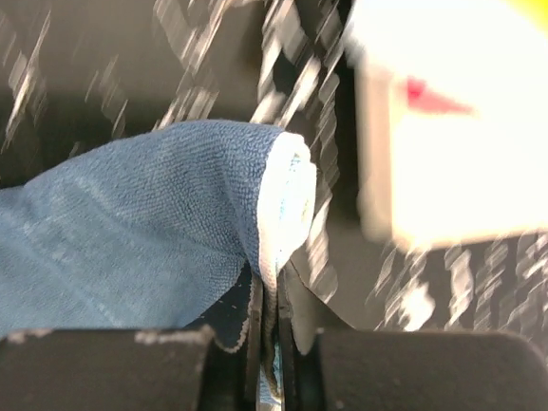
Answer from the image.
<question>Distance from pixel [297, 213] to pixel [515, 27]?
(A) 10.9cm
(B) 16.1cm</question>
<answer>B</answer>
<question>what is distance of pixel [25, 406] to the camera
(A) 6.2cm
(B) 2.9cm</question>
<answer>B</answer>
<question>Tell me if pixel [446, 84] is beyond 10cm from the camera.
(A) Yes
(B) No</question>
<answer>A</answer>
